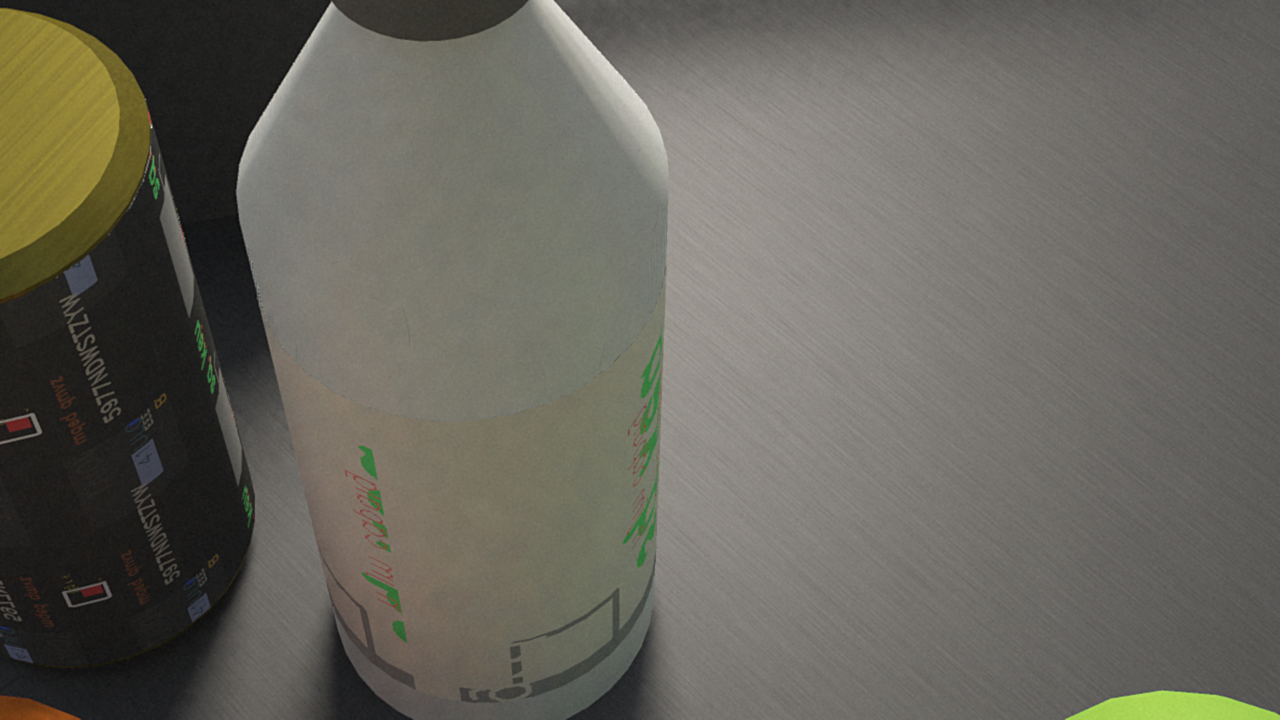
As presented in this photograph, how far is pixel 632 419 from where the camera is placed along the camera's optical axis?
0.32 metres

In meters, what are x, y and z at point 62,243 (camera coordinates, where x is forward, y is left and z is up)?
(0.296, 0.088, 0.018)

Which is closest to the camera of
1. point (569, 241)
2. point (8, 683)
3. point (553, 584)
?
point (569, 241)

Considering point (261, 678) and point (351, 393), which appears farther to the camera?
point (261, 678)

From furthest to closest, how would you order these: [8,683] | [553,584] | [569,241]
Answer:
[8,683] > [553,584] > [569,241]

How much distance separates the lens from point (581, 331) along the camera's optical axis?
11.15 inches

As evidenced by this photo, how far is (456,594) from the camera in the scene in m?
0.33

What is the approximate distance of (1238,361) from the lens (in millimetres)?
435

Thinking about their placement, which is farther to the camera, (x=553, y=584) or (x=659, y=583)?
(x=659, y=583)

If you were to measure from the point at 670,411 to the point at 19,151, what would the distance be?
165 mm

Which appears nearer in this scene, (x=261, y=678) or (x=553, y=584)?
(x=553, y=584)

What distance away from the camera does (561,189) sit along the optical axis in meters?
0.27

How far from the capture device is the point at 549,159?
0.27m

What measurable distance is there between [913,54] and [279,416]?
0.18 metres

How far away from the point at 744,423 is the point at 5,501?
160 mm

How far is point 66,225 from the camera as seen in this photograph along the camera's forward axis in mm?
297

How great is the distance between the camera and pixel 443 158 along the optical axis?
263mm

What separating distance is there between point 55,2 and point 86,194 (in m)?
0.11

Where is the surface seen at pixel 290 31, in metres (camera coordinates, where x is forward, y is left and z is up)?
(0.419, 0.075, 0.071)

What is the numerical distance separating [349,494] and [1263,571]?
7.77 inches

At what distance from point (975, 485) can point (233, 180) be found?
18.1 centimetres

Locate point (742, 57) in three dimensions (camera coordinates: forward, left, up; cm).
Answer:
(48.8, -2.6, 7.6)

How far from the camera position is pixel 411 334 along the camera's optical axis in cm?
27.5
